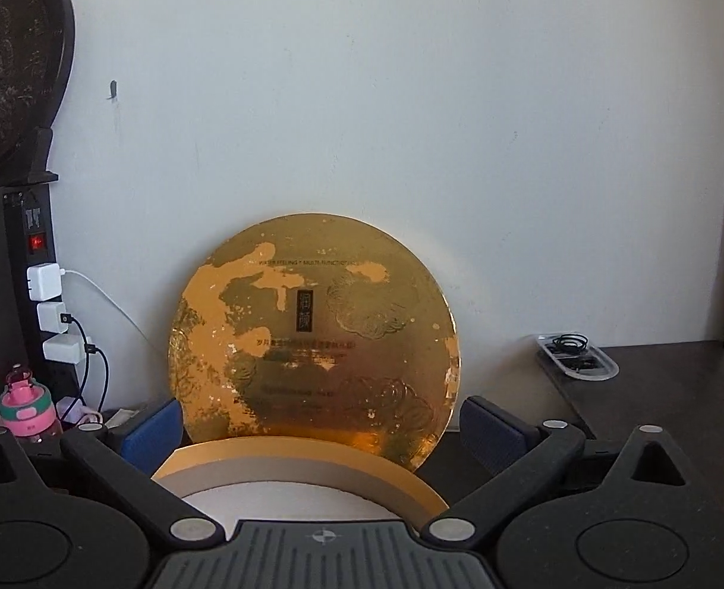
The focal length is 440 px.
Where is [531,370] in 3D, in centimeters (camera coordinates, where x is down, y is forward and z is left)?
(10.4, 57.5, -23.4)

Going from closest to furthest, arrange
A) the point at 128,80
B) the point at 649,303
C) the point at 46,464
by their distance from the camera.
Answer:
the point at 46,464, the point at 128,80, the point at 649,303

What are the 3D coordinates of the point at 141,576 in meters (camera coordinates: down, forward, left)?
(0.036, 0.043, 0.027)

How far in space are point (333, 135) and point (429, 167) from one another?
0.398 ft

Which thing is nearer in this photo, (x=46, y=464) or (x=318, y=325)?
(x=46, y=464)

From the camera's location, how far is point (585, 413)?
47.4 centimetres

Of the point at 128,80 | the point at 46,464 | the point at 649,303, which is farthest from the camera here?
the point at 649,303

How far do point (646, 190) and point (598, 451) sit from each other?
601 millimetres

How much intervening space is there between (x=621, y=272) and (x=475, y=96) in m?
0.31

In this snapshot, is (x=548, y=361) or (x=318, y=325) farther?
(x=548, y=361)

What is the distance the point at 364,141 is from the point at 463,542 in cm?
50.7

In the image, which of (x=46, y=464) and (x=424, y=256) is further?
(x=424, y=256)

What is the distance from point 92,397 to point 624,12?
991 mm

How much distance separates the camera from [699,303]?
566mm

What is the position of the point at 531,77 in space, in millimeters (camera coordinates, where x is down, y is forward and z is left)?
(-279, 498, -224)

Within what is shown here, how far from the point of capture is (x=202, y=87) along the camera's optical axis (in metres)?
0.49

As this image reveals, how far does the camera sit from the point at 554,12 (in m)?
0.48

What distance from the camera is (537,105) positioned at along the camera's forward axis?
0.51 meters

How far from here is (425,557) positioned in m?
0.05

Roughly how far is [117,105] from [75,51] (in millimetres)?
125

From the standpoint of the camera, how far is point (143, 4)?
45.5 centimetres

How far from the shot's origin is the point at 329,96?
1.643ft

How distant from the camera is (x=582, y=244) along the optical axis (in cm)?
54.3
